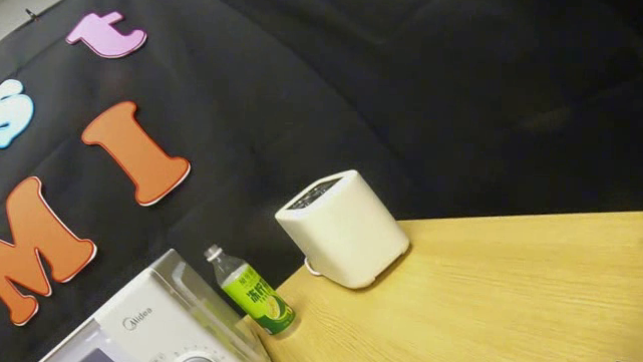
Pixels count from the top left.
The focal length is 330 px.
Q: The spot at [476, 281] further away than the spot at [79, 335]? Reply YES or NO.
A: YES
Q: How far away does the spot at [471, 231] sit from the point where this was shot (cm)? Digits only.
A: 41.2
Q: How do the spot at [220, 93] and the spot at [87, 280] compare, which is closer to the camera?
A: spot at [87, 280]
Q: What's the depth of the spot at [337, 281] in this frame (cm)? Digits only.
A: 50.1
Q: What's the range from the camera to the spot at [276, 83] (cm)? Digits only.
A: 86.2
Q: What is the direct line distance between the spot at [337, 281] and the spot at [79, 335] (cm)? Digits only.
A: 39.0
